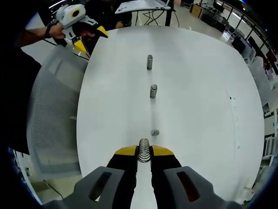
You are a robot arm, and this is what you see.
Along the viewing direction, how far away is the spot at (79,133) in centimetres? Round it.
23
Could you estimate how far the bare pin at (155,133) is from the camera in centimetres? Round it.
18
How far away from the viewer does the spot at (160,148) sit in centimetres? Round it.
10
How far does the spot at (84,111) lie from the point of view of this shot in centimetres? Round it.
25
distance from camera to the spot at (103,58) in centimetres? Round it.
31
